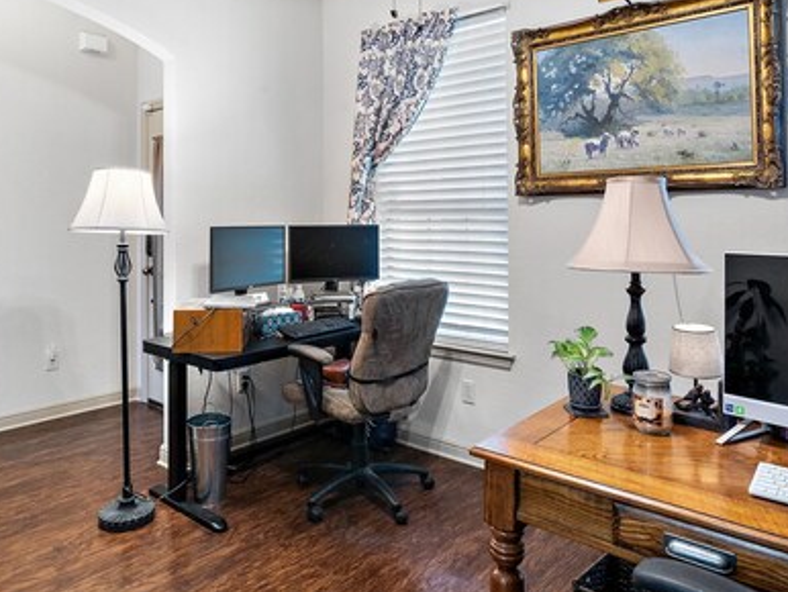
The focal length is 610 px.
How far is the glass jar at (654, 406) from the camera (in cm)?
171.8
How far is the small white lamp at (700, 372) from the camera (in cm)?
179.0
